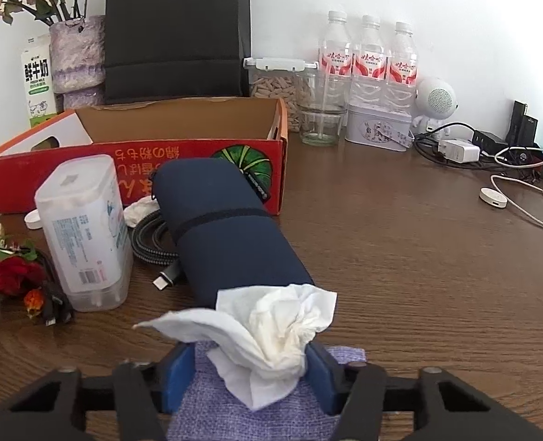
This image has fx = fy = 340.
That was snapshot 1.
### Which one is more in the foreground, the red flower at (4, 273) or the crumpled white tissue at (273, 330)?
The crumpled white tissue is closest.

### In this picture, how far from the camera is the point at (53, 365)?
Its depth is about 15.4 cm.

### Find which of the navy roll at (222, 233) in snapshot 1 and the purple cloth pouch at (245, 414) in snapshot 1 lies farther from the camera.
The navy roll is the more distant one.

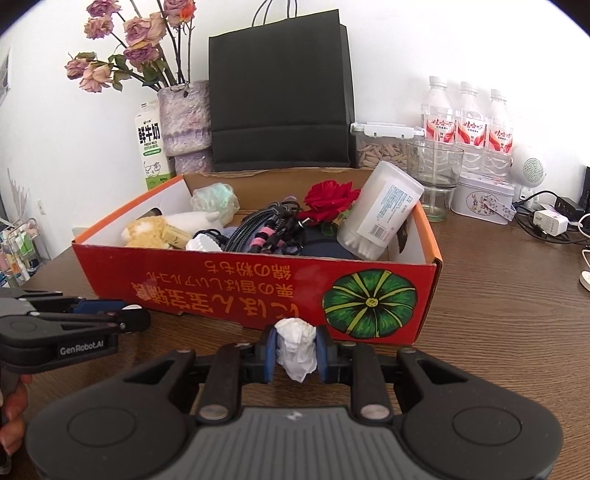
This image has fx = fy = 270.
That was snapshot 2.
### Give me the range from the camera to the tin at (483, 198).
Approximately 34.4 cm.

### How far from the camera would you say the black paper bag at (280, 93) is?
38.5 cm or so.

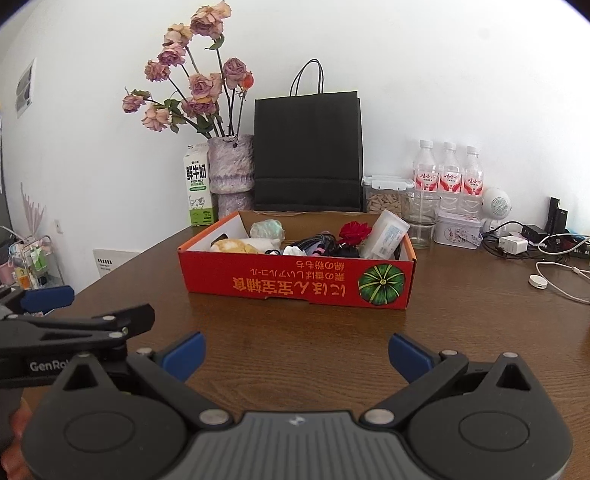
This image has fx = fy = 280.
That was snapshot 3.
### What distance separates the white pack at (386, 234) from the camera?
Somewhere near 39.6 cm.

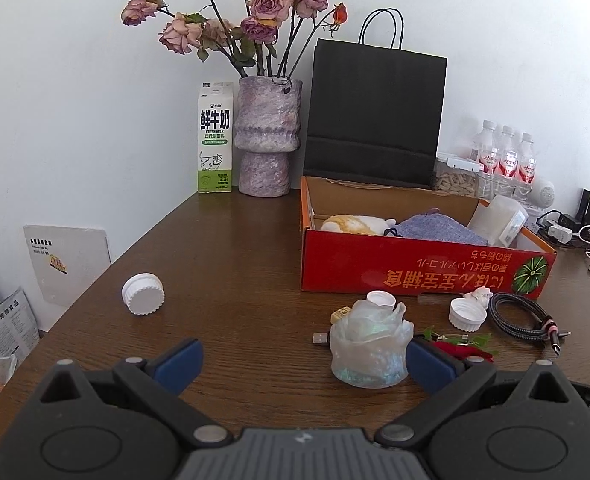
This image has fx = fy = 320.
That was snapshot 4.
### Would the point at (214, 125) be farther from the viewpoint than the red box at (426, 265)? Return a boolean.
True

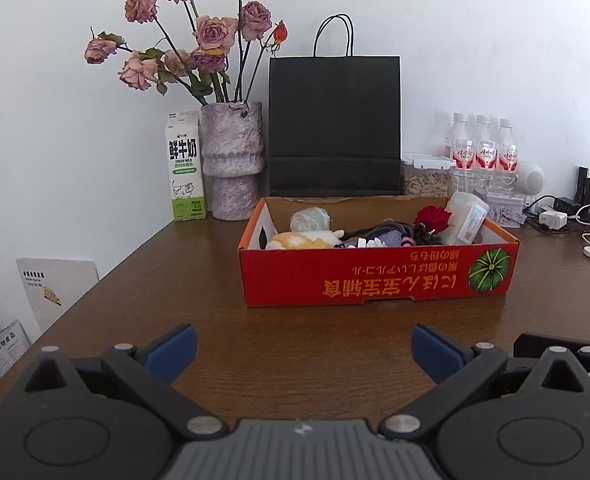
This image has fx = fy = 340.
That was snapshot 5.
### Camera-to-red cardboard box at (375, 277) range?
It's about 35.5 cm away.

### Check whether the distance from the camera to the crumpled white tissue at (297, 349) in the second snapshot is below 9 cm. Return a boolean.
False

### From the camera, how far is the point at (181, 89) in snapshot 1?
I'd estimate 55.2 cm.

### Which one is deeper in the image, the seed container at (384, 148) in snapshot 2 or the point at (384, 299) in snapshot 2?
The seed container at (384, 148) in snapshot 2 is further.

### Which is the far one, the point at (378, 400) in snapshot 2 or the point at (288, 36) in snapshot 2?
The point at (288, 36) in snapshot 2 lies farther out.

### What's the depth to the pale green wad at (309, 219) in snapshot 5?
50.2 cm from the camera.

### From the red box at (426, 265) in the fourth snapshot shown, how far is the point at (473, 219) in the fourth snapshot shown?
My estimate is 28.5 cm.

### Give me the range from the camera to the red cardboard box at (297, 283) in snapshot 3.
Its depth is about 36.0 cm.

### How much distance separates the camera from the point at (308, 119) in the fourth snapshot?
The camera is 63.2 cm from the point at (308, 119) in the fourth snapshot.

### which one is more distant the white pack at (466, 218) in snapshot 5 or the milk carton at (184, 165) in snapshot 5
That would be the milk carton.

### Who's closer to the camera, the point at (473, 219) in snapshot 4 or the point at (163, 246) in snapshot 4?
Going with the point at (163, 246) in snapshot 4.

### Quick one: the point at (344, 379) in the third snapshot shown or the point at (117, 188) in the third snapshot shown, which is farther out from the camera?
The point at (117, 188) in the third snapshot shown sits farther back.

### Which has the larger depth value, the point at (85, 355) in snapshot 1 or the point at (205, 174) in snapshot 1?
The point at (205, 174) in snapshot 1, I'd say.

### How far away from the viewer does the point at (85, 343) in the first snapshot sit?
About 17.1 cm from the camera.

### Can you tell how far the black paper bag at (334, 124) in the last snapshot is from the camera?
Around 61.2 cm.

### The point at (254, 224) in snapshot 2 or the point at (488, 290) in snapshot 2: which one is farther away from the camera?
The point at (254, 224) in snapshot 2.

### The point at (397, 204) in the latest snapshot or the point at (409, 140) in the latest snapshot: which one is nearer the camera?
Pretty sure it's the point at (397, 204) in the latest snapshot.

